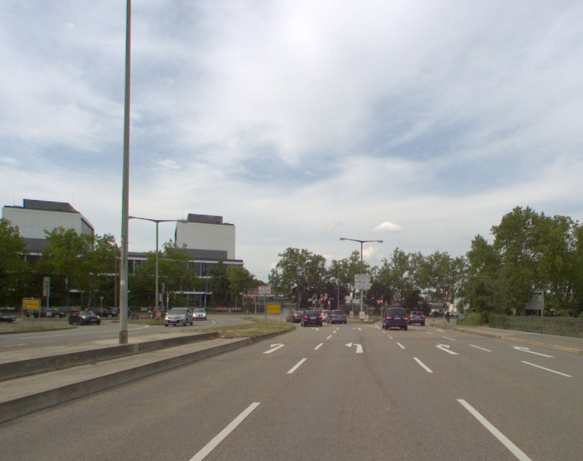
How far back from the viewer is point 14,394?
6661 millimetres

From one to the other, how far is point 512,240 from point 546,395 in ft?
239

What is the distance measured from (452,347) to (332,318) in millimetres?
30056

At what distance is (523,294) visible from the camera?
232ft

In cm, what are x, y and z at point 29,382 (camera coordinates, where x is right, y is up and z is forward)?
(-433, -256, 755)

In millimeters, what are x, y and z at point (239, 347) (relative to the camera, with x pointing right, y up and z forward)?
(-2002, -4587, 16809)

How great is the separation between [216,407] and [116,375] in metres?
3.44

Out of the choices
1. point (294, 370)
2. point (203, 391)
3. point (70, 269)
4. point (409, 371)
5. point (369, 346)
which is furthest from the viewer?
point (70, 269)

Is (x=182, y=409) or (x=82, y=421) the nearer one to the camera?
(x=82, y=421)

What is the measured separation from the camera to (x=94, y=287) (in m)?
76.5

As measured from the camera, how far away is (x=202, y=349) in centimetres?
1328

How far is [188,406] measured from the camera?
644 centimetres

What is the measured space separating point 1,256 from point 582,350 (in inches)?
3025

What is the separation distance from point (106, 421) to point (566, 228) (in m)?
87.4

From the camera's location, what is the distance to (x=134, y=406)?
6.62 m

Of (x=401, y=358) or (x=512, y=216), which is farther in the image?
(x=512, y=216)

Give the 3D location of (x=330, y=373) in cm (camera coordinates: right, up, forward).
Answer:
(90, -323, 931)

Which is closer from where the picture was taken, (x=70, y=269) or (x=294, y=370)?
(x=294, y=370)

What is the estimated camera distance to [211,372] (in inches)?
390

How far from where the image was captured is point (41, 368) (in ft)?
29.2

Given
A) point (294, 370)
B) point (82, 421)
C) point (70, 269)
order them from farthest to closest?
point (70, 269) > point (294, 370) > point (82, 421)

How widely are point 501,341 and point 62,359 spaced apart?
1840cm

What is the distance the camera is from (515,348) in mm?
15288
